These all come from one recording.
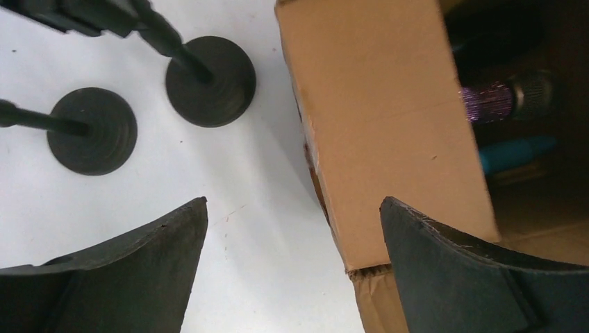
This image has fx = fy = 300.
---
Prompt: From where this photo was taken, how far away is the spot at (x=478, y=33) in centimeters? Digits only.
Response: 33.4

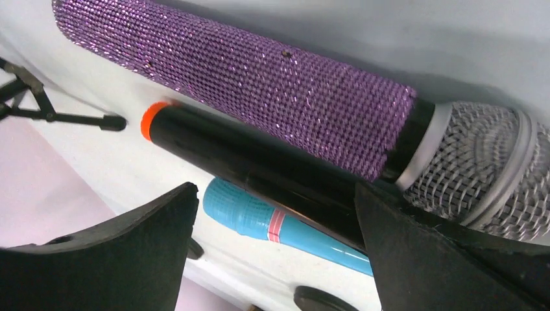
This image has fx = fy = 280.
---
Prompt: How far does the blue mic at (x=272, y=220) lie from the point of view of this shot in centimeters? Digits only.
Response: 20.5

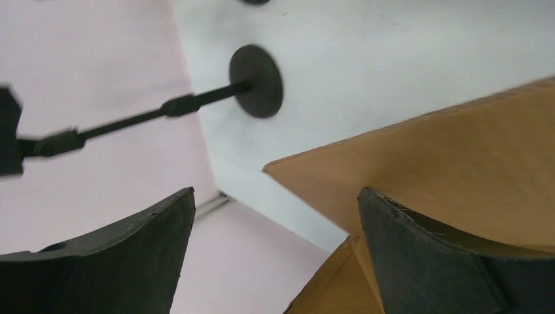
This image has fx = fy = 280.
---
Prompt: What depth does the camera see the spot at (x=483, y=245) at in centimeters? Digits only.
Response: 7.1

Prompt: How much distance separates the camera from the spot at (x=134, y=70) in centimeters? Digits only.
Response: 52.3

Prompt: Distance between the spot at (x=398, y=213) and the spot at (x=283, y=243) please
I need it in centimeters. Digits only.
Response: 50.8

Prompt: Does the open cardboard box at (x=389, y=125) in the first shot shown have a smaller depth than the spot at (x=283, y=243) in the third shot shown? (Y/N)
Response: Y

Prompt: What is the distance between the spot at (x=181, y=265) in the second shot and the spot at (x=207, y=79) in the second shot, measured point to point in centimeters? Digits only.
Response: 8.6

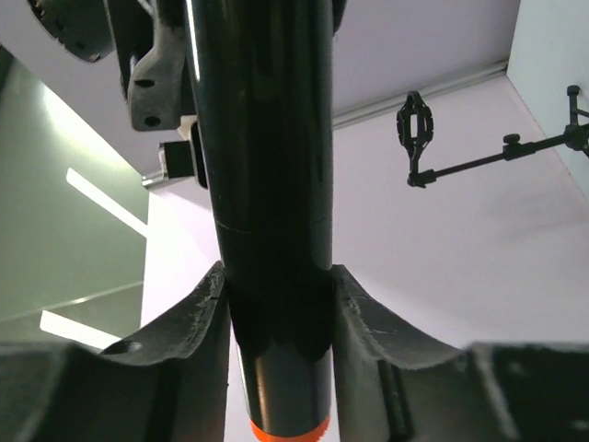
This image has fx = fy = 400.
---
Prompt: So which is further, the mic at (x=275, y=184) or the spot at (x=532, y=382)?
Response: mic at (x=275, y=184)

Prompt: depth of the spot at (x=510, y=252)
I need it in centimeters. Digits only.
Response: 72.9

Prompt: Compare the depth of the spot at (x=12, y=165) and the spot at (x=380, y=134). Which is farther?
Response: spot at (x=12, y=165)

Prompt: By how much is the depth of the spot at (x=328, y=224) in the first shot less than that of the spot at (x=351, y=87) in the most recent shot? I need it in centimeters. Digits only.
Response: 57.4

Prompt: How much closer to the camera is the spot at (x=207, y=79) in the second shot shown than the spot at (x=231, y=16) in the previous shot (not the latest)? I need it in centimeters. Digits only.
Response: 28.7

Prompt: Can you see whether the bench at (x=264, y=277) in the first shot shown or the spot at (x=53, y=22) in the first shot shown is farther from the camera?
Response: bench at (x=264, y=277) in the first shot shown

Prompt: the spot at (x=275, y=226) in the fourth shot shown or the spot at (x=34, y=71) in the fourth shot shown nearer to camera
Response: spot at (x=275, y=226) in the fourth shot shown

